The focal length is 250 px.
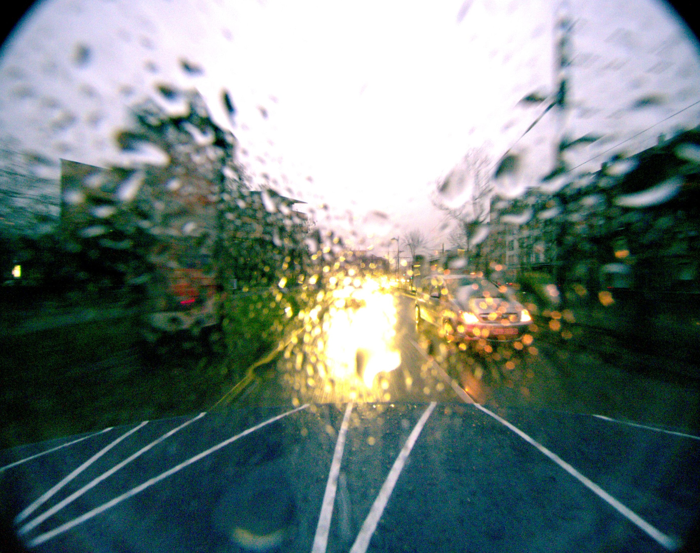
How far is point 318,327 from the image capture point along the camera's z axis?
8632 mm

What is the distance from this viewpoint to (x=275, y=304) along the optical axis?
13.3 meters

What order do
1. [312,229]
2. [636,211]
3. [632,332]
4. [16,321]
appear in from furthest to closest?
1. [312,229]
2. [16,321]
3. [636,211]
4. [632,332]

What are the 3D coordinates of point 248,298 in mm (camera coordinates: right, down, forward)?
(-6955, 1313, 16669)

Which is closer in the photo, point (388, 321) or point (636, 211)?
point (636, 211)

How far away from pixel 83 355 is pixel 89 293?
9.88 m

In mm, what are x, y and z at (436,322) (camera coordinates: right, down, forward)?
(2193, 1119, 6318)

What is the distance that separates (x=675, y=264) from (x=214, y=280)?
47.3m

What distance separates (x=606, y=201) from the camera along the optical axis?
36688 mm

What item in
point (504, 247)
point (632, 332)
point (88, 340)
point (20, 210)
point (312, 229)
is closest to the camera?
point (632, 332)

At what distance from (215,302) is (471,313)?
215 inches

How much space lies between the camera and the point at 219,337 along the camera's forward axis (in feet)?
14.7

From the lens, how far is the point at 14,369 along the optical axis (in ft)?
13.1

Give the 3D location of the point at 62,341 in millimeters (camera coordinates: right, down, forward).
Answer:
(-6456, 1399, 5498)

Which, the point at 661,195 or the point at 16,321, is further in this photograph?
the point at 16,321

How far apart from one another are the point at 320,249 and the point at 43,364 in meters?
32.1

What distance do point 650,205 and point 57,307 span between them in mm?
19537

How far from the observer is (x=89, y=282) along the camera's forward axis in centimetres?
1608

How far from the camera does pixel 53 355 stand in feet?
15.4

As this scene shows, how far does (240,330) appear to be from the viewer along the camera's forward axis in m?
7.10

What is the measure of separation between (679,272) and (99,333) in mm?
49889

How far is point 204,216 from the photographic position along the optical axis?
4416mm

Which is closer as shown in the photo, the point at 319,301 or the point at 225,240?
the point at 225,240
